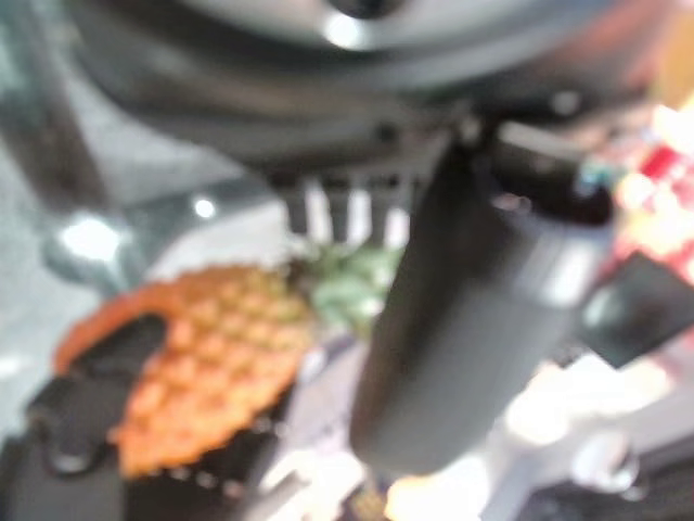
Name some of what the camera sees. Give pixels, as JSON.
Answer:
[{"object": "pineapple", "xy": [210, 352]}]

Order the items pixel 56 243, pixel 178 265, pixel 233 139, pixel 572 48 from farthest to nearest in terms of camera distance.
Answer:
1. pixel 178 265
2. pixel 56 243
3. pixel 233 139
4. pixel 572 48

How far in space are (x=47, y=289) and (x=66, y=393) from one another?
4.20 inches

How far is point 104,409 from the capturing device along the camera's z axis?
0.295 feet

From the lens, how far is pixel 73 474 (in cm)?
8.0

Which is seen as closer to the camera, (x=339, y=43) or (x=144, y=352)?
(x=339, y=43)

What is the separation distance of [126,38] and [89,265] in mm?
167

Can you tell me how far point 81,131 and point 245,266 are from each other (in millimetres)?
82

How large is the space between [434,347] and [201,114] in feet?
0.182

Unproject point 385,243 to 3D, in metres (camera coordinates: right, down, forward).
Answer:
(0.011, -0.014, 0.155)

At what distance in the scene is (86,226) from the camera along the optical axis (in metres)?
0.152

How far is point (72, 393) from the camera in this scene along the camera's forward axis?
0.087m

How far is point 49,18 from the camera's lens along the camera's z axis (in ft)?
0.326

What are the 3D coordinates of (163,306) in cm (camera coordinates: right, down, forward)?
(-8.1, 1.4, 13.3)

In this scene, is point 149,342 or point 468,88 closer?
point 468,88

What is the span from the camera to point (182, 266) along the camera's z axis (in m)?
0.210

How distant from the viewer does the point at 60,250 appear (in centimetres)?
15.2

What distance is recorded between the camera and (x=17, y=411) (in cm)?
19.8
